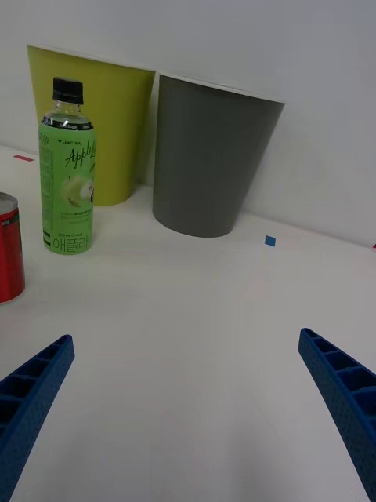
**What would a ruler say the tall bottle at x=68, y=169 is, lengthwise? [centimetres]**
20.7

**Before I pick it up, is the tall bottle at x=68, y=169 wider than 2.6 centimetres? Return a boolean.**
true

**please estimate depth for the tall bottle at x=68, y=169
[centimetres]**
34.8

